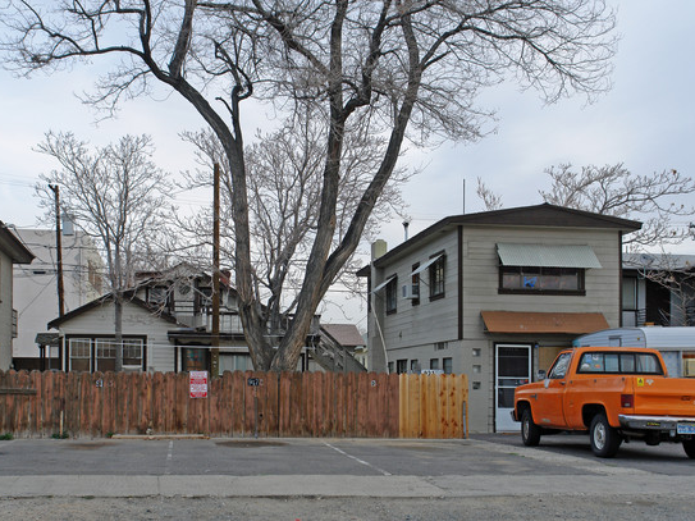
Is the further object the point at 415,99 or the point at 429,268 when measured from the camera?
the point at 429,268

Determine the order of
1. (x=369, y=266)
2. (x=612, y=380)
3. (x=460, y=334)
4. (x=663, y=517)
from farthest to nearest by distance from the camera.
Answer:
(x=369, y=266), (x=460, y=334), (x=612, y=380), (x=663, y=517)

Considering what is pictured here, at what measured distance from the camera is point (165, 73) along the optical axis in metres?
21.8

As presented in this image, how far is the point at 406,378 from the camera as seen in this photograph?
20.9m

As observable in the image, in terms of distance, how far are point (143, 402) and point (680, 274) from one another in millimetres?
22828

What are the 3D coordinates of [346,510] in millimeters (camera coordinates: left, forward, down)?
(14, 9251, 2683)

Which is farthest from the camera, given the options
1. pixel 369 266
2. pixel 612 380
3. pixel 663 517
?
pixel 369 266

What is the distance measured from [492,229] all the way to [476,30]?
5591 millimetres

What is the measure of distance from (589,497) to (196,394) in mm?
11107

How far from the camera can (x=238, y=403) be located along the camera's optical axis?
65.7 ft

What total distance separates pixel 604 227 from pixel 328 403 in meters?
9.62

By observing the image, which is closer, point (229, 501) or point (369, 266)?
point (229, 501)

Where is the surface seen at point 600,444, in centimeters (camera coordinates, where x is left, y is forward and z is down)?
(-450, 1536, 328)

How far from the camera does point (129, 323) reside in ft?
132

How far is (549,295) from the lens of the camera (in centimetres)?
2409

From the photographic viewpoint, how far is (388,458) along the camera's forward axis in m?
14.5

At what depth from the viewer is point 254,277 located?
2775cm

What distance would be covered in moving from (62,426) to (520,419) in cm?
1000

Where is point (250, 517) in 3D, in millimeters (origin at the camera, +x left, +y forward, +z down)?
(986, 8707, 2607)

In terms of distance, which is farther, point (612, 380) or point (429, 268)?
point (429, 268)

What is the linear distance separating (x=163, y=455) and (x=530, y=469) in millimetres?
6036

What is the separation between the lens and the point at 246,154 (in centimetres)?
2882

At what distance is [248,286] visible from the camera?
22.2m
